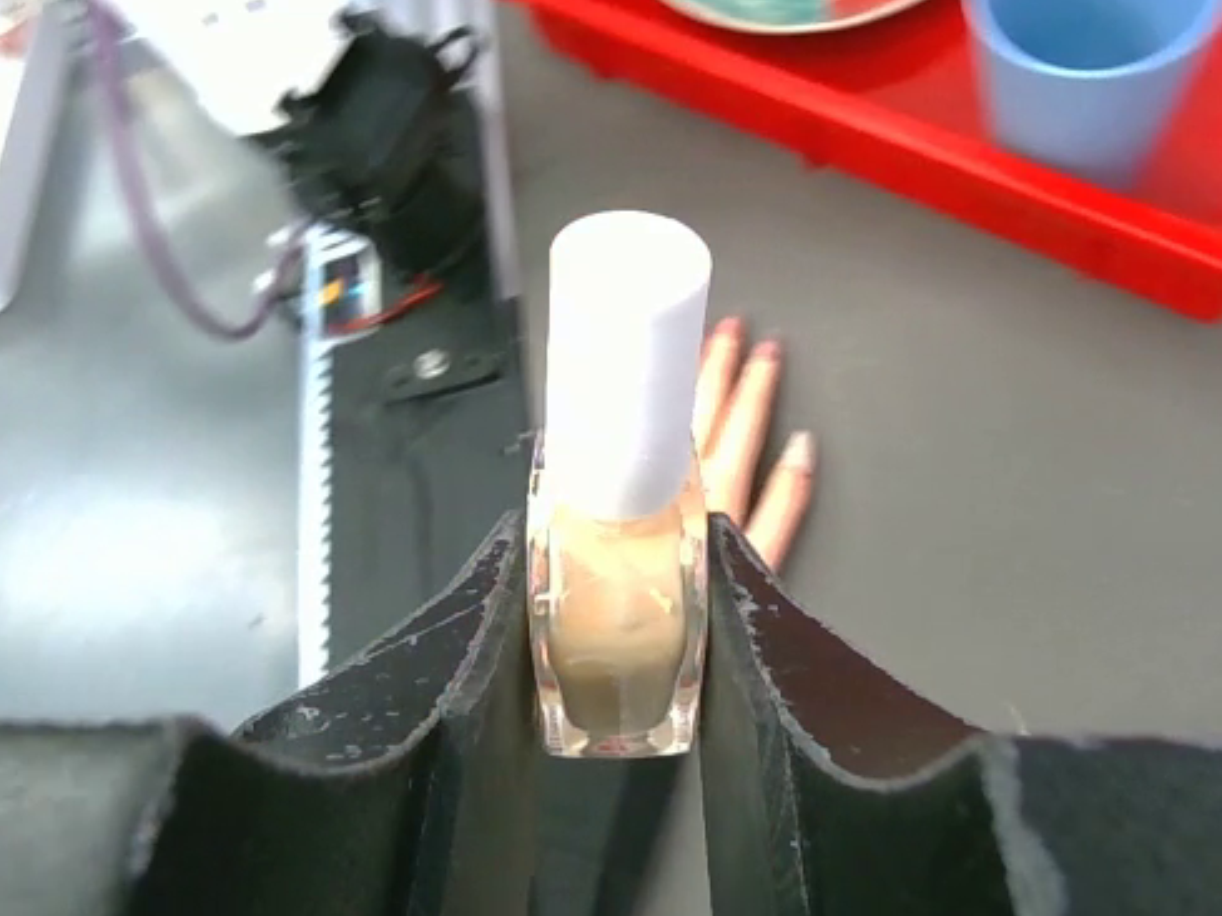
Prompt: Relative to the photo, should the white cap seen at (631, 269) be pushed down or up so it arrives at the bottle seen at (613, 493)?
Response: Down

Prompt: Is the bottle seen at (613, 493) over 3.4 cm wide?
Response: No

